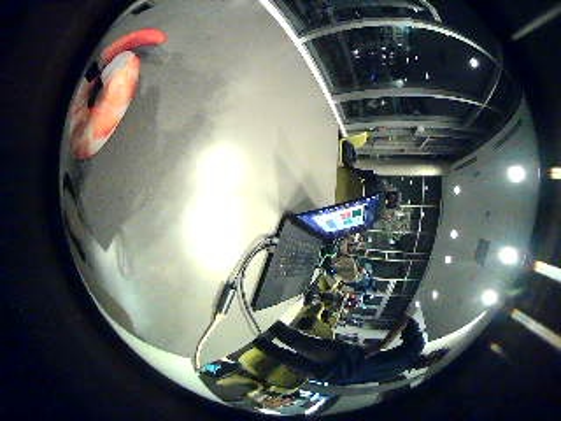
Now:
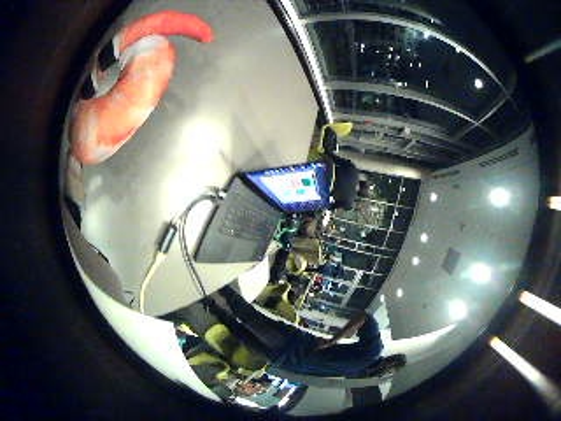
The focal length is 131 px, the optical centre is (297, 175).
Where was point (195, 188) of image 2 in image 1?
[249, 241]
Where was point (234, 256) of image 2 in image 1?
[286, 295]
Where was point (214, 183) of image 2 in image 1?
[267, 230]
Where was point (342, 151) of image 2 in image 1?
[361, 161]
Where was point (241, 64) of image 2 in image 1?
[273, 97]
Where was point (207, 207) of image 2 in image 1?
[262, 257]
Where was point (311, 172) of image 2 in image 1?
[364, 205]
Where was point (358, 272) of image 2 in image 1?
[391, 281]
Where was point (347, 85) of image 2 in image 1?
[353, 94]
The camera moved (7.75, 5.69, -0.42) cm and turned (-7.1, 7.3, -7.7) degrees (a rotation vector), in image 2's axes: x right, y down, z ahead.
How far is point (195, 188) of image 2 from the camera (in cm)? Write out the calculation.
Match in image 1: (249, 241)
Lens distortion: too large to triangulate
Estimated depth ≈ 23.0 cm
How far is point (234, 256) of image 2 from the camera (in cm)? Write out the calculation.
Match in image 1: (286, 295)
Lens distortion: too large to triangulate
Estimated depth ≈ 34.2 cm
